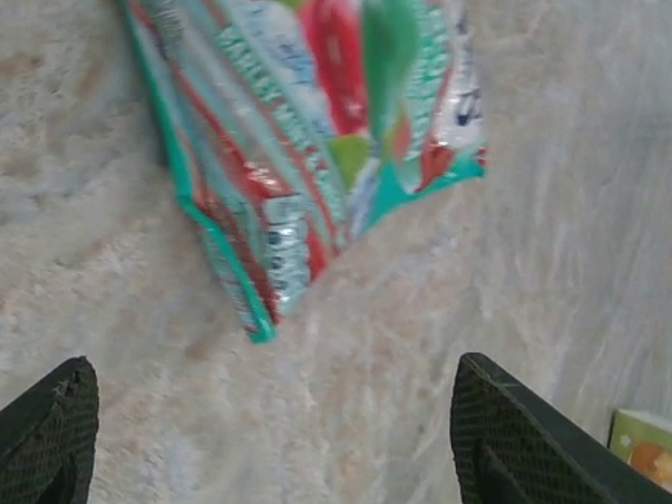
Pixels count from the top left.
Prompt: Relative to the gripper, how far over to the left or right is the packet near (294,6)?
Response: Right 6 millimeters

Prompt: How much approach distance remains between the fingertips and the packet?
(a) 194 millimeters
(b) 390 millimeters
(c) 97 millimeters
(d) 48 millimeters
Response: c

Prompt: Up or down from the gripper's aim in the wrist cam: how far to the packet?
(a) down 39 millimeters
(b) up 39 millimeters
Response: b

